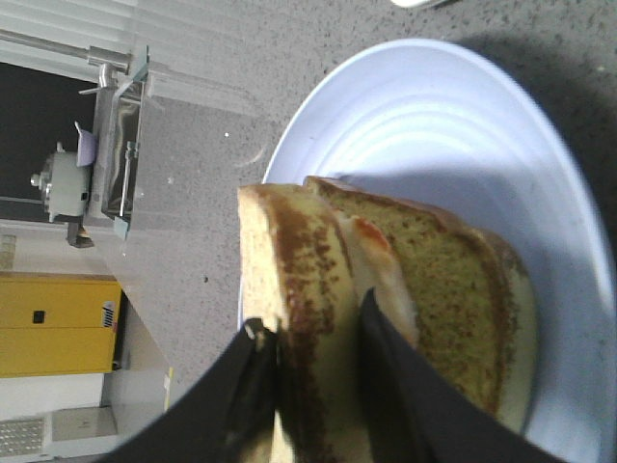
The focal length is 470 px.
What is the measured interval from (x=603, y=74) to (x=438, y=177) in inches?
2.70

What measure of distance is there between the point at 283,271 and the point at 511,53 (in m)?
0.126

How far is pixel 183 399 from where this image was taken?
0.078 m

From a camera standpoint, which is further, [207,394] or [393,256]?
[393,256]

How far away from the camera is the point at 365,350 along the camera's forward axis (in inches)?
3.90

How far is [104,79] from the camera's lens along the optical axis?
1092 mm

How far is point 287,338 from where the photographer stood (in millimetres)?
98

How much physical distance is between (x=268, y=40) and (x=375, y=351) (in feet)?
1.045

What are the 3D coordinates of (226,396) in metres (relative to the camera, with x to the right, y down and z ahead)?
(-0.013, 0.029, 0.078)

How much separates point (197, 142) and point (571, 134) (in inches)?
16.16

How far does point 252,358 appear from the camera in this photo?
9.1 cm

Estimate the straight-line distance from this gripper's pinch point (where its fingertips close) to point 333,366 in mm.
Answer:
19

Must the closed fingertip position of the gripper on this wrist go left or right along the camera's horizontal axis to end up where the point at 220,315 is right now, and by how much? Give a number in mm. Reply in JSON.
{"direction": "left", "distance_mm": 73}

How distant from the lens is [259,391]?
3.55 inches

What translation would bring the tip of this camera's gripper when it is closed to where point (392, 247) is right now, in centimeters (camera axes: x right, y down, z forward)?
(2.7, -2.3, 4.7)

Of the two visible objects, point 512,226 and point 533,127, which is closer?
point 533,127

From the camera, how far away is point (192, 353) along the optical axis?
17.35 inches

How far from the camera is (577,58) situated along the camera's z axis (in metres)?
0.149

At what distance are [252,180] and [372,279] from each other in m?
0.233

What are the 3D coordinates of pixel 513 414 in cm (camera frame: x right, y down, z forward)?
(6.3, 5.9, 14.6)

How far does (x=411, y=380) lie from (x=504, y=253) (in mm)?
85

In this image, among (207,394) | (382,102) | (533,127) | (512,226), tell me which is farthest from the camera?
(382,102)

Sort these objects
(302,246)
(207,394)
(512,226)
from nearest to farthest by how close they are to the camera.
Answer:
1. (207,394)
2. (302,246)
3. (512,226)

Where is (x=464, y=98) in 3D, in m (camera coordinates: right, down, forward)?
(0.055, -0.042, 0.167)

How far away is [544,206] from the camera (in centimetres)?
15.3

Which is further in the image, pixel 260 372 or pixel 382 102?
pixel 382 102

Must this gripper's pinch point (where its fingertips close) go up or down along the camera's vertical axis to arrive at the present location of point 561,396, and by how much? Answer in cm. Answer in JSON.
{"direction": "down", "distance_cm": 2.0}
